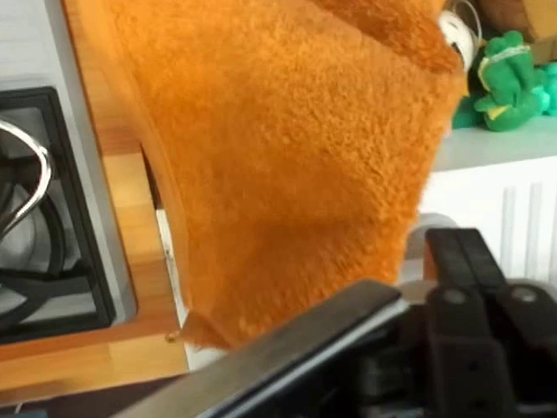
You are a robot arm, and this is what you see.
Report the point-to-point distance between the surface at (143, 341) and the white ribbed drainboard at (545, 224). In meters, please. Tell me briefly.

approx 0.260 m

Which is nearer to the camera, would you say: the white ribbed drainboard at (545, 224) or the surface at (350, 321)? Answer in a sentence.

The surface at (350, 321) is closest.

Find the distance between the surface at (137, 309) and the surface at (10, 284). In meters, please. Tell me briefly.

Straight line: 0.071 m.

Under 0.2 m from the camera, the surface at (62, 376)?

no

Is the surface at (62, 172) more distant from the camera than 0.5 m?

no

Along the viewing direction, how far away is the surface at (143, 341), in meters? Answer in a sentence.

It's about 0.381 m away.

